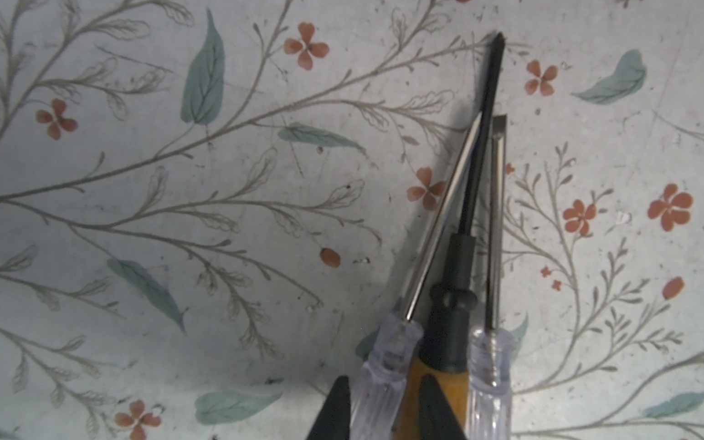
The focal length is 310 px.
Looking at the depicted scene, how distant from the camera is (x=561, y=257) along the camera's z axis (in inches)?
4.25

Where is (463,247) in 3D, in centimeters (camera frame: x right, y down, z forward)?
(3.8, 0.9, 10.1)

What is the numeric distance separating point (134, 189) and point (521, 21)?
14.6cm

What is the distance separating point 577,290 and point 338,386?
94 millimetres

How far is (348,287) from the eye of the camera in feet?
0.372

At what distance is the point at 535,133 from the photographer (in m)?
0.105

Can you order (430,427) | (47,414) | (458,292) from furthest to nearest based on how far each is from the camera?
1. (47,414)
2. (458,292)
3. (430,427)

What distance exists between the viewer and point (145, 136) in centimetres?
11.3

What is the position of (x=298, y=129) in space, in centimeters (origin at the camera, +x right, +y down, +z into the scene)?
(-1.8, -3.0, 11.0)

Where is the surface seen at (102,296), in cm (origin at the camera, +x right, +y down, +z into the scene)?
(-8.8, 2.5, 11.9)

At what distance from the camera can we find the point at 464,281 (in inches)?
3.96

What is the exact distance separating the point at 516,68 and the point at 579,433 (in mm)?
134

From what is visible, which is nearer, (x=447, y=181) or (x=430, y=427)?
(x=430, y=427)

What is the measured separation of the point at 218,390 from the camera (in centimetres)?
12.0

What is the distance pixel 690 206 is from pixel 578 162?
47 mm

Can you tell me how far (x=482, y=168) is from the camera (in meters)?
0.107

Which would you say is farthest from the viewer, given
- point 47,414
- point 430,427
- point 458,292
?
point 47,414

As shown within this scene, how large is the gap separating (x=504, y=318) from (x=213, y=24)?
0.468 ft

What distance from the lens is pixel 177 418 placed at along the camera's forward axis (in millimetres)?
121

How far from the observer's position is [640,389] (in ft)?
0.361

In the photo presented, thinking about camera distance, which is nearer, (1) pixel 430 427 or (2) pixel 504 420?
(1) pixel 430 427

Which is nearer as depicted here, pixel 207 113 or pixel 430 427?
pixel 430 427

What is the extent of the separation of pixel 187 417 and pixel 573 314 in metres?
0.150
